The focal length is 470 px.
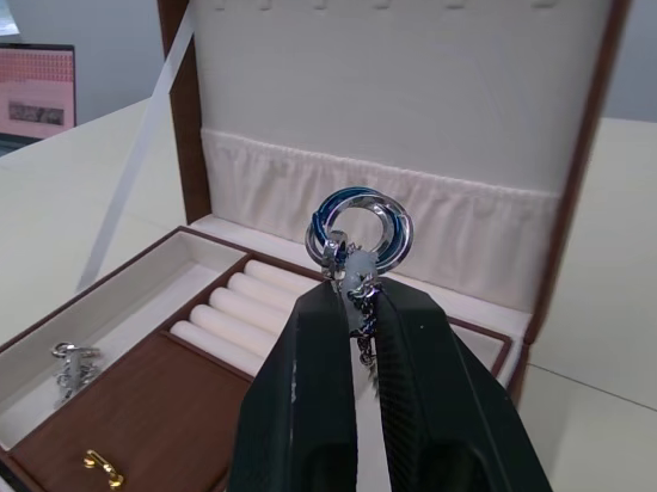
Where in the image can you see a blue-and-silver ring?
[358,228]

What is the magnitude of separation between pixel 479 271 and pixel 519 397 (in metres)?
0.059

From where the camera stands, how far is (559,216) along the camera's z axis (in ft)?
0.632

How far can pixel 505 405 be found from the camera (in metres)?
0.065

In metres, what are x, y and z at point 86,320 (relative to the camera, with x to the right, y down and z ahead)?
(-0.137, 0.042, 0.259)

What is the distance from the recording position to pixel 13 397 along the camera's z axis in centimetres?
23.4

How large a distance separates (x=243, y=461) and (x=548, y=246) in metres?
0.180

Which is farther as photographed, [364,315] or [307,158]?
[307,158]

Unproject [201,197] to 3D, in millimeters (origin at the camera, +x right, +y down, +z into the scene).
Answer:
(-86, -33, 315)

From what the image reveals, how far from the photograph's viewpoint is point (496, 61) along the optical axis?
7.50 inches

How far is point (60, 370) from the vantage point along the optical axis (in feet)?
0.822

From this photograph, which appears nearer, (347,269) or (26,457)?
(347,269)

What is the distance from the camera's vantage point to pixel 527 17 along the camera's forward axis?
17.8 centimetres

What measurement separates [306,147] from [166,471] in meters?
0.173

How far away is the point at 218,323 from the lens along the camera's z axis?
231 mm

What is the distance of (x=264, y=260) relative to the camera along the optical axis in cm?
26.8

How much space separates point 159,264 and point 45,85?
0.942 metres
